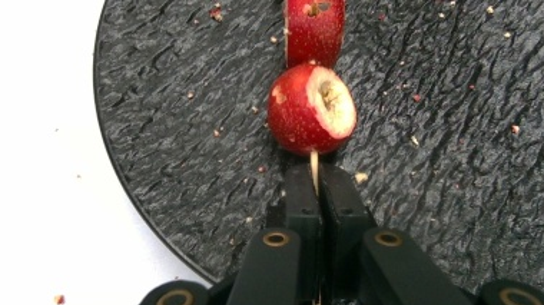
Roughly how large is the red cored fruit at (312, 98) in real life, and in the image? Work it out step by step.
Real size ≈ 2.5 cm
Edges: (312, 65), (312, 152)
Size in pixels = 152 - 65 = 87 px
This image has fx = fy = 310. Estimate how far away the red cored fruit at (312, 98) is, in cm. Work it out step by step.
Depth = focal length · real size / size in pixels = 310 · 2.5 / 87 = 8.9 cm
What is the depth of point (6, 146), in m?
0.131
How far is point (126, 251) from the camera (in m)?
0.121
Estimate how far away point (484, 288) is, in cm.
5.9
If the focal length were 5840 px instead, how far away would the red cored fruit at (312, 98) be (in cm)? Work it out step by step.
Depth = focal length · real size / size in pixels = 5840 · 2.5 / 87 = 167.8 cm
